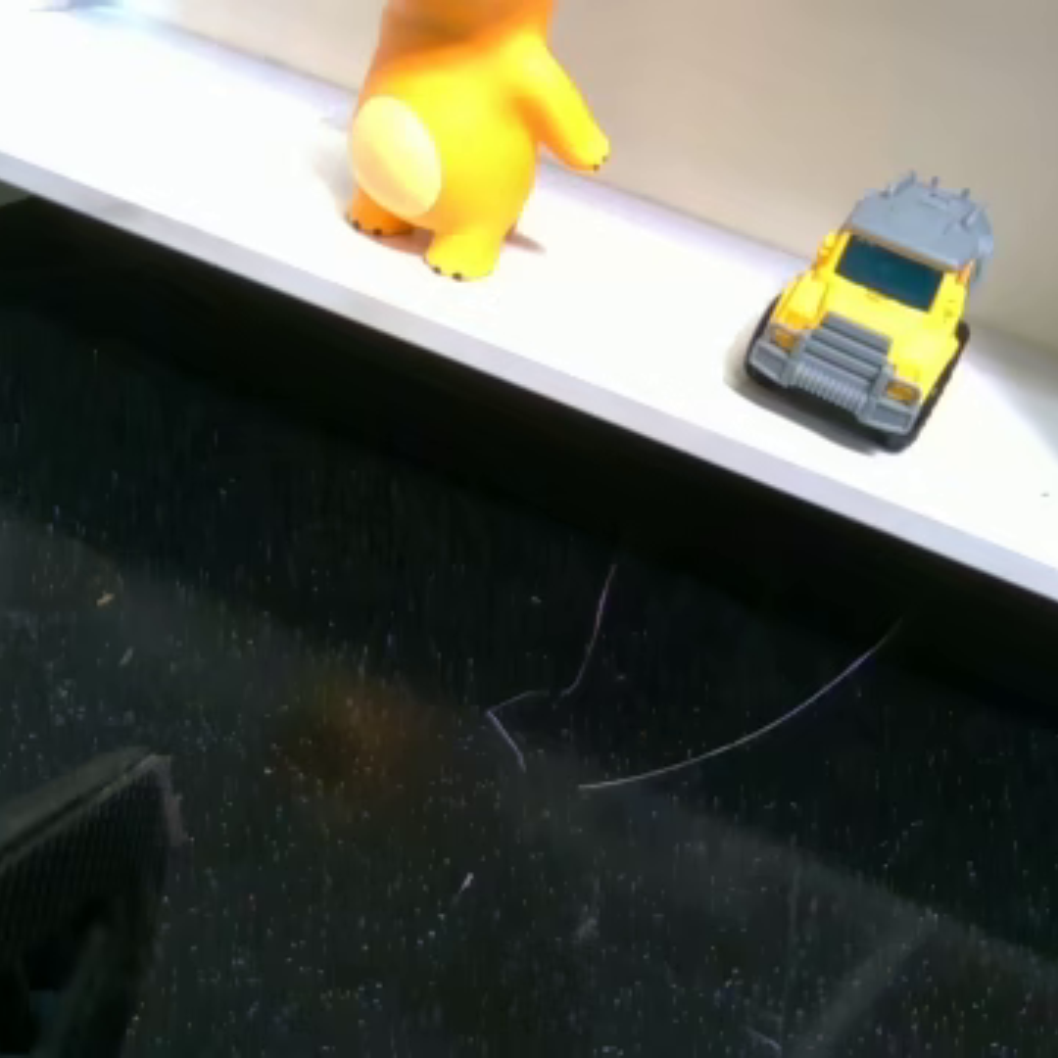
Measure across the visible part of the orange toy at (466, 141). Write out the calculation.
True size ≈ 8.6 cm
Edge pixels: (351, 141), (606, 141)
Size in the image = 606 − 351 = 255 px
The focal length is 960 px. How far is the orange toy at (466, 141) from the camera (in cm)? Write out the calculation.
Distance from the camera = focal length × true size / size in the image = 960 × 8.6 / 255 = 32.4 cm
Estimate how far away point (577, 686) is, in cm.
32.6
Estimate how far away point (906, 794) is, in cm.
32.4
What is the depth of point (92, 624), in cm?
29.3
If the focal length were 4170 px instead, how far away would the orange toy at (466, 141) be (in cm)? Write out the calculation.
Distance from the camera = focal length × true size / size in the image = 4170 × 8.6 / 255 = 140.6 cm
